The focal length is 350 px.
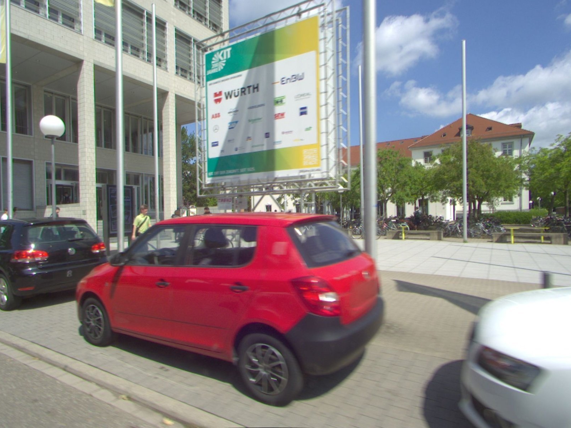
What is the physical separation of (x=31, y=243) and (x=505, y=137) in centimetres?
5643

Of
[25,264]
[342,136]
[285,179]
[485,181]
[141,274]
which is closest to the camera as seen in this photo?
[141,274]

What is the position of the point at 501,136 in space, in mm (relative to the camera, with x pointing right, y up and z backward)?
(29535, 10212, -49776)

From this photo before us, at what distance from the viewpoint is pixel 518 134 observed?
160ft

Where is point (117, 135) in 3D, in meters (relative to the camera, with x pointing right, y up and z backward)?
(-3.57, 1.60, -7.30)

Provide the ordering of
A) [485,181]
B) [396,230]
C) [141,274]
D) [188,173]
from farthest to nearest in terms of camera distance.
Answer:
1. [188,173]
2. [396,230]
3. [485,181]
4. [141,274]

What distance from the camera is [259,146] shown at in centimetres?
752

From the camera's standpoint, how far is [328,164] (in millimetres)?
6702

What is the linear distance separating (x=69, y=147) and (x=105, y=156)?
239 cm

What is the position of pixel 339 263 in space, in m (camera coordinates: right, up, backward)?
(0.45, -0.40, -2.98)

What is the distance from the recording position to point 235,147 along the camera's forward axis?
25.7 ft

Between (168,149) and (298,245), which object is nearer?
(298,245)

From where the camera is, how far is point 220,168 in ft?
26.4

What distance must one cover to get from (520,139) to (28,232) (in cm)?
5702

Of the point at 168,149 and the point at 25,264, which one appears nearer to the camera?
the point at 25,264

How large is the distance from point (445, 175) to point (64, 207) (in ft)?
73.3

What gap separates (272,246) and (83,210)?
17671 mm

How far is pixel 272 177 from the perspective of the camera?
7389 mm

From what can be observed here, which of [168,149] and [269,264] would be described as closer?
[269,264]

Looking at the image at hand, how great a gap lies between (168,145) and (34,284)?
57.9ft

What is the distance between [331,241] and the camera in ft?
12.8

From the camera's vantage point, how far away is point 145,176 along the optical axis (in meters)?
26.8

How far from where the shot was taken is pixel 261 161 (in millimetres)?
7535
